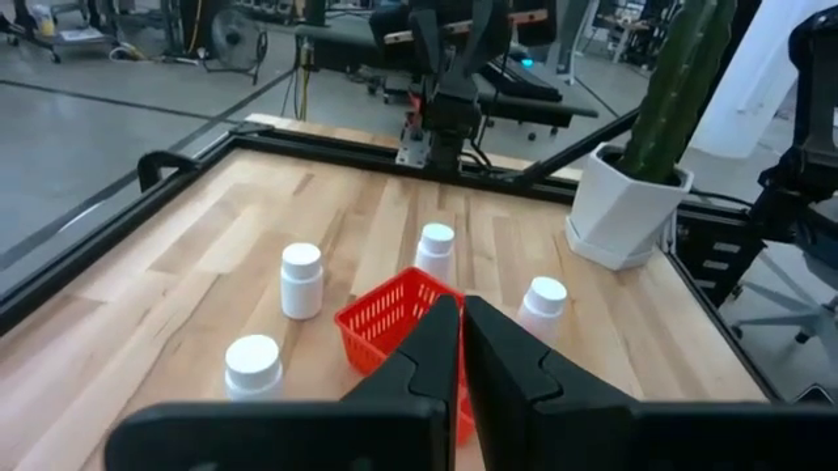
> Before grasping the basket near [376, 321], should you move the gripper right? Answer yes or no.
No.
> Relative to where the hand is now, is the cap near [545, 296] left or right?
right
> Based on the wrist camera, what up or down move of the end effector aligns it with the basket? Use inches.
down: 6.2
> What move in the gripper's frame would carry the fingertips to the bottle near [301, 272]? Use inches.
left: 4.9, then down: 4.3, then forward: 10.5
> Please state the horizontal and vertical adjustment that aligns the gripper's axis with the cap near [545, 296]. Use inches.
right: 4.2, then down: 5.4
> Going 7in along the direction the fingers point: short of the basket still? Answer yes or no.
Yes.
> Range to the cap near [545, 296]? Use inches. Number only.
16.2
